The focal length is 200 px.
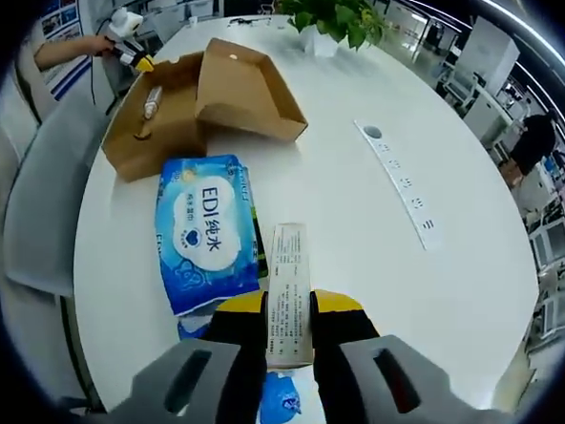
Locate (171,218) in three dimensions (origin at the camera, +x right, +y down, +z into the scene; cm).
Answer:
(-12.7, 0.8, 20.4)

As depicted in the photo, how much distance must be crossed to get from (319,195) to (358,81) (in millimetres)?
442

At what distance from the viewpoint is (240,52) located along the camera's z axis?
363 millimetres

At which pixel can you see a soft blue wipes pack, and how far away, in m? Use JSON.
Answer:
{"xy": [208, 231], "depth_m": 0.202}

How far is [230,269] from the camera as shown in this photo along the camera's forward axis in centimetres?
18.9

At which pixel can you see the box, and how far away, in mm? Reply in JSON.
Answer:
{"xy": [203, 97], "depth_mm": 237}

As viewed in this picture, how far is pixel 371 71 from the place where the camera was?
0.54 metres

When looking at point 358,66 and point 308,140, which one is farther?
point 358,66

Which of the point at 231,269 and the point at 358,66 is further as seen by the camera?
the point at 358,66

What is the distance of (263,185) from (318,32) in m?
0.59

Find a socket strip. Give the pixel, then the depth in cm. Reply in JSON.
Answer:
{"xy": [404, 188], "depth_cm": 29.8}

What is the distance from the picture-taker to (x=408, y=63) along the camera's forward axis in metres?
2.85

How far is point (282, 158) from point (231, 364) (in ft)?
0.94

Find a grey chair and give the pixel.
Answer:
[41, 188]

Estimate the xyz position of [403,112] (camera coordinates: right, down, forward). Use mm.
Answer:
(324, -267, 421)

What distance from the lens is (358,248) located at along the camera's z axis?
0.806 feet

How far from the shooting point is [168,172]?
219 mm

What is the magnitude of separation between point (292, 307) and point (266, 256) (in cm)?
12.5

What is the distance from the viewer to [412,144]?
35.7cm

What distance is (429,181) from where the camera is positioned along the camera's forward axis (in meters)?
0.31

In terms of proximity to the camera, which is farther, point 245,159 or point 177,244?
point 245,159

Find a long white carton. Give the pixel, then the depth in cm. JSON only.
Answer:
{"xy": [289, 288], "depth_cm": 11.9}

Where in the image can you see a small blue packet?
(280,398)
